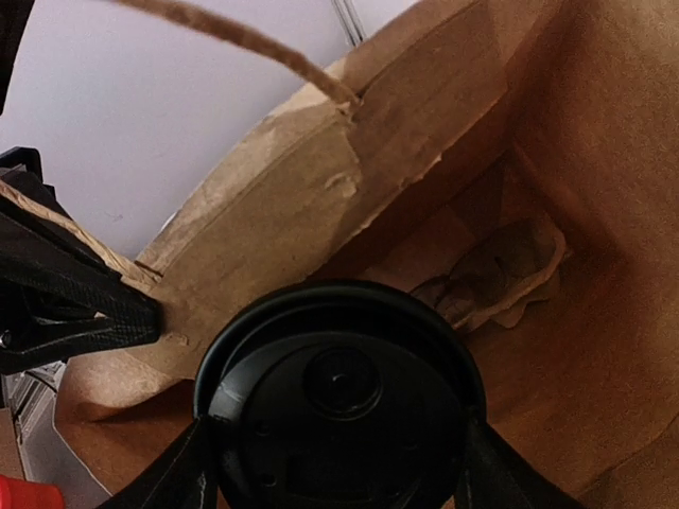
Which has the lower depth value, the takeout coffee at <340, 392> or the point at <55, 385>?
the takeout coffee at <340, 392>
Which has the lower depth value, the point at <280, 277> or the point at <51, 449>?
the point at <280, 277>
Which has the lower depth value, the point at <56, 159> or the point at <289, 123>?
the point at <289, 123>
